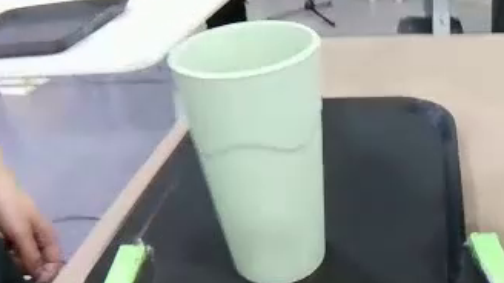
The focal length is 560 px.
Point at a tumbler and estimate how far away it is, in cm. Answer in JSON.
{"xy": [254, 153], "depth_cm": 30.6}
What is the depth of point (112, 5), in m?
1.022
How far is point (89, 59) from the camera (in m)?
0.852
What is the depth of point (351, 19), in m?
3.726
